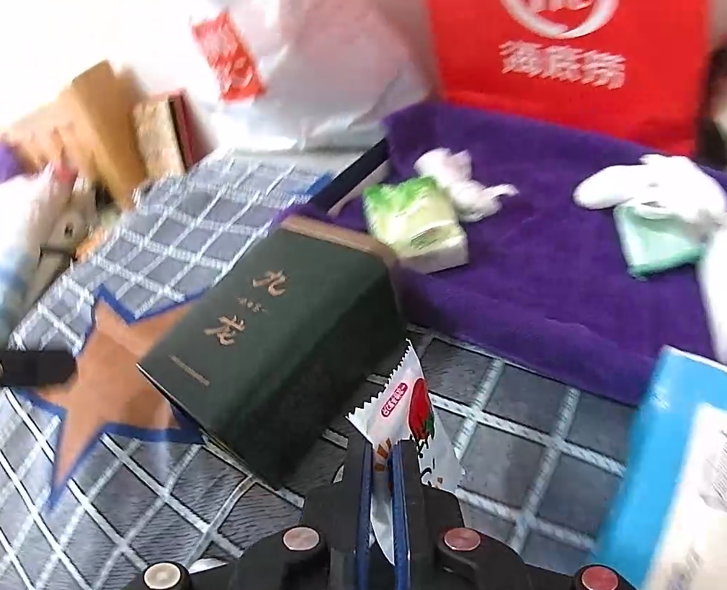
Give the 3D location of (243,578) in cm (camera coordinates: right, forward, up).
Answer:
(-2.1, 6.2, -4.7)

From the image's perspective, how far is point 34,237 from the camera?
32.31 inches

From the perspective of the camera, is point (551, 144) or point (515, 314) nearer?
point (515, 314)

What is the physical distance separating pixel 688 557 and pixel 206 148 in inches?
35.33

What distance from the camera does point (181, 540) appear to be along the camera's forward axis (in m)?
0.19

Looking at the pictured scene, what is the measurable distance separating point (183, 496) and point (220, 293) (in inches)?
4.35

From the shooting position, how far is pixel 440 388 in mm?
221

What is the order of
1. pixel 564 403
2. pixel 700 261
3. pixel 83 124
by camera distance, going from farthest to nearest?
pixel 83 124 > pixel 700 261 > pixel 564 403

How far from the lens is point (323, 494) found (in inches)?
3.61

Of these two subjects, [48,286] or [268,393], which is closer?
[268,393]

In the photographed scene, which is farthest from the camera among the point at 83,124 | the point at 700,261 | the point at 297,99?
the point at 83,124

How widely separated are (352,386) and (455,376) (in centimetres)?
5.3

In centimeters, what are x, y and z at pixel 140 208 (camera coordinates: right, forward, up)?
(-24.1, 43.4, 9.8)

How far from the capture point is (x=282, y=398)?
0.591 ft

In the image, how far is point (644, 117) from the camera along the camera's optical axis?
10.76 inches

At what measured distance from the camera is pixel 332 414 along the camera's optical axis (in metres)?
0.21

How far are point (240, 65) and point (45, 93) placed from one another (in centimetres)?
108.6

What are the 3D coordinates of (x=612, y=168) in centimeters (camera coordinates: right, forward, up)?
(16.9, 26.4, 9.1)

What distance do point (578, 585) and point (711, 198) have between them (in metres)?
0.24

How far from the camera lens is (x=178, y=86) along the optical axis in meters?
0.72

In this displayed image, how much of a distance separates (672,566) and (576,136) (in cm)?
31.3

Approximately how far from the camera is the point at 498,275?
10.24 inches
